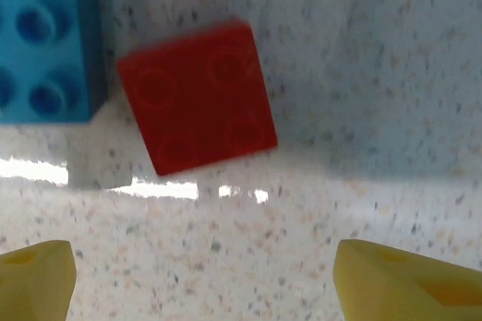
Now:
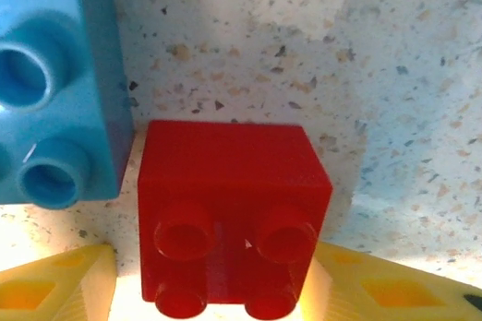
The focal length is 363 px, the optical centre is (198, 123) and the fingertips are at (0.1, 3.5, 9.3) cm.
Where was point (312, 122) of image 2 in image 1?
[268, 16]
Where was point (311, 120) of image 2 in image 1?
[267, 14]
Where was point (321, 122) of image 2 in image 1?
[275, 14]
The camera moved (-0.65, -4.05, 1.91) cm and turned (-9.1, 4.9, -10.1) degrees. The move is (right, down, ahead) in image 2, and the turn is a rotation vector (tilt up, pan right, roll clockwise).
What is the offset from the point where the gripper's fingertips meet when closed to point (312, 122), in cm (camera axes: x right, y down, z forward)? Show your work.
In image 1: (268, 16)
Lens distortion: small
Without the rotation = (268, 16) rotated by (9.1, -4.9, 10.1) degrees = (263, -36)
Parallax in y = -36 - 122 = -158 px
Pixels from centre = -36 - 123 = -159 px
Depth = (focal length · move down - pixels from centre · move ahead) / parallax = (363 · (-4.05) - (-159) · 1.91) / (-158) = (-1470.15 - (-303.69)) / (-158) = -1166.46 / (-158) = 7.4 cm
Right of the camera = (x - centre x) · depth / focal length = (312 - 198) · 7.4 / 363 = 2.3 cm
Down from the camera = (y - centre y) · depth / focal length = (122 - 123) · 7.4 / 363 = 0.0 cm
From the fingertips = (right, down, depth) - fingertips = (2.3, 0.0, 7.4) - (0.1, 3.5, 9.3) = (2.2, -3.5, -1.9) cm
Would the fingertips close on that exact spot? no
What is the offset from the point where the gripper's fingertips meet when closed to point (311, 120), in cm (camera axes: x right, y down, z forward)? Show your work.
In image 1: (267, 14)
Lens distortion: small
Without the rotation = (267, 14) rotated by (9.1, -4.9, 10.1) degrees = (263, -38)
Parallax in y = -38 - 120 = -158 px
Pixels from centre = -38 - 123 = -161 px
Depth = (focal length · move down - pixels from centre · move ahead) / parallax = (363 · (-4.05) - (-161) · 1.91) / (-158) = (-1470.15 - (-307.51)) / (-158) = -1162.64 / (-158) = 7.4 cm
Right of the camera = (x - centre x) · depth / focal length = (311 - 198) · 7.4 / 363 = 2.3 cm
Down from the camera = (y - centre y) · depth / focal length = (120 - 123) · 7.4 / 363 = -0.1 cm
From the fingertips = (right, down, depth) - fingertips = (2.3, -0.1, 7.4) - (0.1, 3.5, 9.3) = (2.2, -3.6, -1.9) cm
Would the fingertips close on that exact spot? no
